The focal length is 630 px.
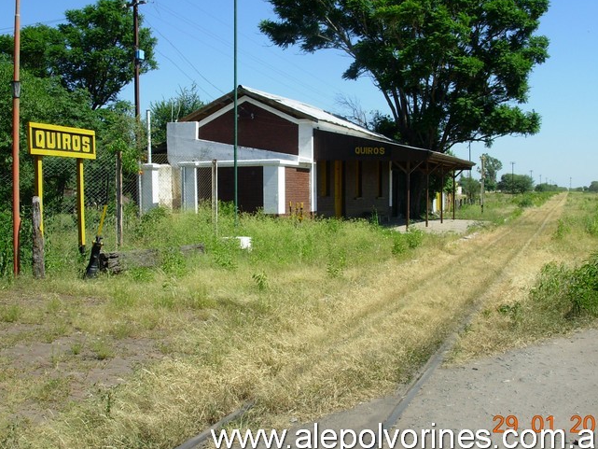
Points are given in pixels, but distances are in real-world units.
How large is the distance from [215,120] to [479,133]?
14658 mm

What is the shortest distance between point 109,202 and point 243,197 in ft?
19.2

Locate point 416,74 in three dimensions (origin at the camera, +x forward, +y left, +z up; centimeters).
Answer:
(2975, -558, 712)

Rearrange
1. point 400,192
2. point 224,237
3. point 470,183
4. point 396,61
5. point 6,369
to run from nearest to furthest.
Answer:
point 6,369 < point 224,237 < point 396,61 < point 400,192 < point 470,183

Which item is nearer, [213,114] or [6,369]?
[6,369]

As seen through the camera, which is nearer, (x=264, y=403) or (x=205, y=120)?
(x=264, y=403)

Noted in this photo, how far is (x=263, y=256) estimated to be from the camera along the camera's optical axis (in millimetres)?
13372

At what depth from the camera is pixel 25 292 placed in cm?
956

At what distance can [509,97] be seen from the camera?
32.0 meters

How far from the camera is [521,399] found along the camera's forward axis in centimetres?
537

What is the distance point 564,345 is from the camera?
7129 millimetres

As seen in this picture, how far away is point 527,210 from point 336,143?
115 feet

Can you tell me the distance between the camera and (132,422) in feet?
15.2

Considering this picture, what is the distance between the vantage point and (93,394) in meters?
5.46

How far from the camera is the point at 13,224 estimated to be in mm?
10570

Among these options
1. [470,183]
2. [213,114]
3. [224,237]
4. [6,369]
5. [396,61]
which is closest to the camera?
[6,369]

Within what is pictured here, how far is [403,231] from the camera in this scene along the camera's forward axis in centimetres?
2383

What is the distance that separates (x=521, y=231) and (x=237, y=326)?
20.4 meters

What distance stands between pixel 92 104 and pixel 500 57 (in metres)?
26.3

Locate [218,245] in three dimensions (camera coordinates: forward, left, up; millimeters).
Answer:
(13252, 1691, -433)

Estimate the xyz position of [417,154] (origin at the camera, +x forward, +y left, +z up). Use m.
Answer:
(22.28, -4.21, 2.49)

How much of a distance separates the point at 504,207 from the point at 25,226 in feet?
180

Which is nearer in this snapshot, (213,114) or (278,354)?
(278,354)
